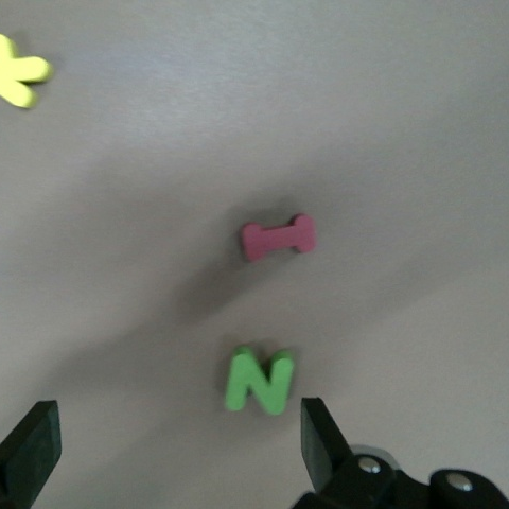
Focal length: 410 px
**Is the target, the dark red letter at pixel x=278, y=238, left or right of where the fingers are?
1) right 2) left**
1) right

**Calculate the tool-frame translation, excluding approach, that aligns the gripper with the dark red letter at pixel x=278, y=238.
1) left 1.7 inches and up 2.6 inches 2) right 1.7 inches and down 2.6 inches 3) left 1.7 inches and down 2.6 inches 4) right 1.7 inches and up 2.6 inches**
4) right 1.7 inches and up 2.6 inches

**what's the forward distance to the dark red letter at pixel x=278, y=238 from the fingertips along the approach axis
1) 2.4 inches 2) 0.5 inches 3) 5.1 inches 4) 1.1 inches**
4) 1.1 inches

